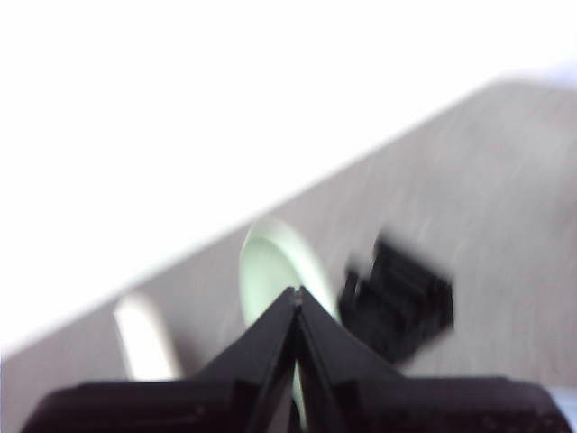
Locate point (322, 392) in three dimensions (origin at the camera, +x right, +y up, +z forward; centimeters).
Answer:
(0.5, -3.5, 8.1)

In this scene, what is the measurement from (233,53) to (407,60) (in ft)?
1.292

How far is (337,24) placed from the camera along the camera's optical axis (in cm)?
75.4

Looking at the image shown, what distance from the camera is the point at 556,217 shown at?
598 millimetres

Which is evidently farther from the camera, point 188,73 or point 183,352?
point 188,73

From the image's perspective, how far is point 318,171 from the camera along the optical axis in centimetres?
87.1

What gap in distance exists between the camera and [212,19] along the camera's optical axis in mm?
638

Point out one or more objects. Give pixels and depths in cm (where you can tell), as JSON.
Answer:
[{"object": "rack", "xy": [397, 299]}, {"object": "green plate", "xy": [271, 271], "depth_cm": 47.7}, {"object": "cream plate", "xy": [145, 338], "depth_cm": 32.4}]

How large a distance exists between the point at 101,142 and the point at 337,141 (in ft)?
1.494

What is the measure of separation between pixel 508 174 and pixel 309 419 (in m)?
0.715

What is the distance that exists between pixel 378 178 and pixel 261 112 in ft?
0.856

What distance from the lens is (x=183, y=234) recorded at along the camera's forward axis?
761 mm

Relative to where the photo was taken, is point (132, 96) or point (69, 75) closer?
point (69, 75)

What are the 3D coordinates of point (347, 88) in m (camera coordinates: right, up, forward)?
(0.105, 0.258, 0.823)

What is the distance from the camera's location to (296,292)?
12.4 cm

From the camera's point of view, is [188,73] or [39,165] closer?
[39,165]

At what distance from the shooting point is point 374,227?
688mm

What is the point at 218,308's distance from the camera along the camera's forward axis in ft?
2.085
